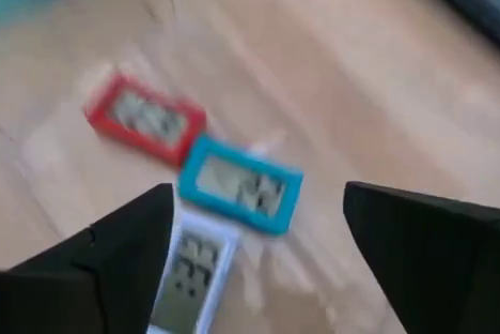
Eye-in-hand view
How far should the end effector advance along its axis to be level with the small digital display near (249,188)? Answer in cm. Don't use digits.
seven centimetres
